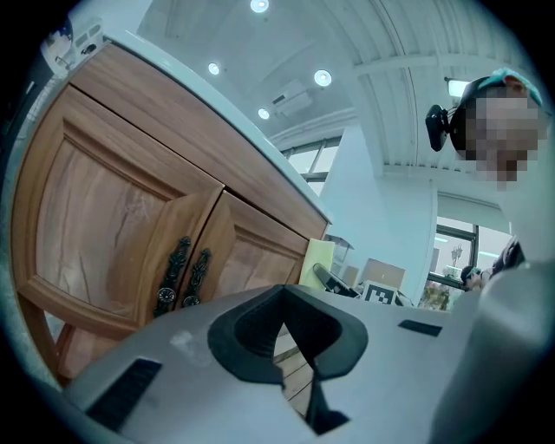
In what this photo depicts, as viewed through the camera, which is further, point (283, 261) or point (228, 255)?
point (283, 261)

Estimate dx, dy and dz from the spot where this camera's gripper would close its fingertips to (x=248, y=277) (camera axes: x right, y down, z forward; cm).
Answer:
(-6.5, 4.6, 11.0)

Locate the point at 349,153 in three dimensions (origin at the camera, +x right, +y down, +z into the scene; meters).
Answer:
(1.797, -1.774, 2.933)

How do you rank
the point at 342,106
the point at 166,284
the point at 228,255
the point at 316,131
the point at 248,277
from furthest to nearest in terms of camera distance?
1. the point at 316,131
2. the point at 342,106
3. the point at 248,277
4. the point at 228,255
5. the point at 166,284

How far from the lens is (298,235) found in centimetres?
28.2

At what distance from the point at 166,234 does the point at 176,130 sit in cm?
12.2

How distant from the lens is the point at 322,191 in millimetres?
3030

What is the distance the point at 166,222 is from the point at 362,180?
10.198 ft

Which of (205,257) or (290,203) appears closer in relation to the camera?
(205,257)

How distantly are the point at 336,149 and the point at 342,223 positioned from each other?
275.9cm

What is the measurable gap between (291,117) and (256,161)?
225.83 inches

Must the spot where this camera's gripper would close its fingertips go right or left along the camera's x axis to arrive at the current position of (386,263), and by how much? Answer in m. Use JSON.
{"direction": "right", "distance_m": 1.642}

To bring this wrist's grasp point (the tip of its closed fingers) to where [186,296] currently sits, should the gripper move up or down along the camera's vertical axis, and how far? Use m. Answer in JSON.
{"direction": "down", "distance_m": 0.047}

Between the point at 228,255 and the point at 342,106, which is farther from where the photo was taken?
the point at 342,106

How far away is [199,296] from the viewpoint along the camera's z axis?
0.511 ft

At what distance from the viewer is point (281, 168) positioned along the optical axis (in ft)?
0.683

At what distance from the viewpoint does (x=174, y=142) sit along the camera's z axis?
0.364 ft

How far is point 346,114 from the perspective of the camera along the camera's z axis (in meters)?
3.074

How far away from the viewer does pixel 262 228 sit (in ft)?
0.707

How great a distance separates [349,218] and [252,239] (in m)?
2.543

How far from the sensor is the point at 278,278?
0.903ft

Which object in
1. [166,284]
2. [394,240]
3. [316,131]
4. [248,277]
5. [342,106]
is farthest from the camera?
[316,131]

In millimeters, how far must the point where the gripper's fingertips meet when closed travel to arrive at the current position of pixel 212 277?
125

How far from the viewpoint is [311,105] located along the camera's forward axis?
349.4 cm

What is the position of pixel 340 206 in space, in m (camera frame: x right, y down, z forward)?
(1.243, -0.305, 2.568)

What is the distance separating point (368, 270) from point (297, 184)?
2.244m

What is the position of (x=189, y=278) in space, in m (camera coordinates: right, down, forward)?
(-0.121, 0.076, 0.146)
